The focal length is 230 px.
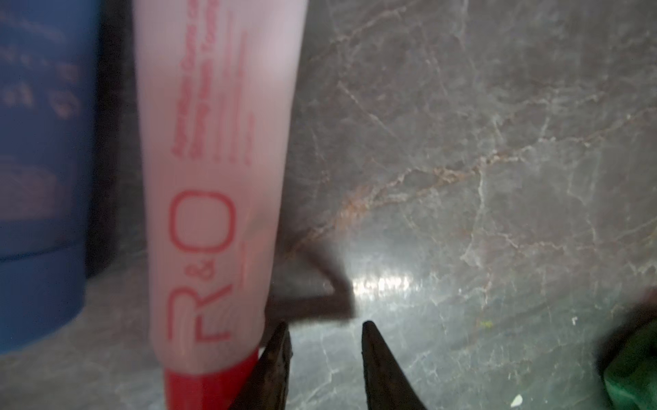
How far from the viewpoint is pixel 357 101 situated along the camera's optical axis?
3.27 inches

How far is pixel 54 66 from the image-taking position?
0.049 m

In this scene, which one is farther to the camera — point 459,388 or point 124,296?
point 459,388

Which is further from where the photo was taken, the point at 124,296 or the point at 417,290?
the point at 417,290

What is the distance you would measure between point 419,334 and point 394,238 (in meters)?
0.052

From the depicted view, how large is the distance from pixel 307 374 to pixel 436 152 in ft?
0.354

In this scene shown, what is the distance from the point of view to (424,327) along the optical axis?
115 mm

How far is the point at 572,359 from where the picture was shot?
150 mm

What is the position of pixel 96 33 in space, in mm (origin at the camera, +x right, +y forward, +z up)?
(-58, 58, 40)

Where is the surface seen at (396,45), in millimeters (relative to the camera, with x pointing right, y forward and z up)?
(25, 82, 53)

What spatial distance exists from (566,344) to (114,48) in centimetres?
25.7

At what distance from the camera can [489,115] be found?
0.317 feet

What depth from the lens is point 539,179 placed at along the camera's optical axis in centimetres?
11.0

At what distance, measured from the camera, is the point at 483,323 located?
4.86 inches

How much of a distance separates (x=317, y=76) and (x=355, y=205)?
4.6 centimetres

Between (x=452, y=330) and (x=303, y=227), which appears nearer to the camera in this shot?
(x=303, y=227)

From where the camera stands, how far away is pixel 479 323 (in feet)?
0.404
